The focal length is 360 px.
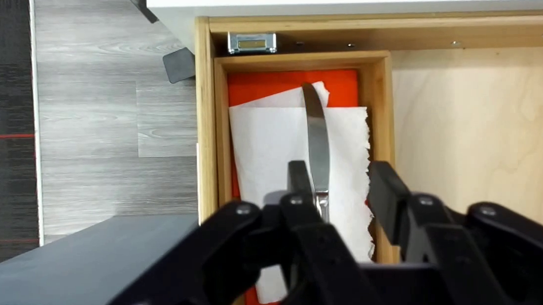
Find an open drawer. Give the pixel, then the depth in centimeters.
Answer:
[480,128], 38.0 centimeters

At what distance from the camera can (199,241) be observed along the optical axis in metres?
0.104

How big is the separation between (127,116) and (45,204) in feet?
1.283

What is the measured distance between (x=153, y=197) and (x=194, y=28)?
0.917 metres

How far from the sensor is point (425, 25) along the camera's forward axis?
282 millimetres

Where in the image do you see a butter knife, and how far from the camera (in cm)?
[319,149], 36.2 cm

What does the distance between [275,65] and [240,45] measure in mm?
38

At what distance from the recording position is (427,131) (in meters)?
0.382

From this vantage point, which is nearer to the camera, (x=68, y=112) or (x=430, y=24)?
(x=430, y=24)

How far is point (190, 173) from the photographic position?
1.144 metres

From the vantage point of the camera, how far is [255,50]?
305 millimetres

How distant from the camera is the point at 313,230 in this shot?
101 millimetres

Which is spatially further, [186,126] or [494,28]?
[186,126]

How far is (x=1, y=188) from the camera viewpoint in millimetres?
1189

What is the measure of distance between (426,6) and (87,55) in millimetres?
1138

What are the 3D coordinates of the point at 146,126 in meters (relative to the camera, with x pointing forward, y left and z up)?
(1.139, 0.392, 0.082)

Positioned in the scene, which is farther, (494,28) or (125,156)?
(125,156)

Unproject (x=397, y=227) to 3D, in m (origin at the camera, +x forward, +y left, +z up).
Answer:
(0.137, -0.048, -0.029)

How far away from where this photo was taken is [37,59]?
1.151 metres
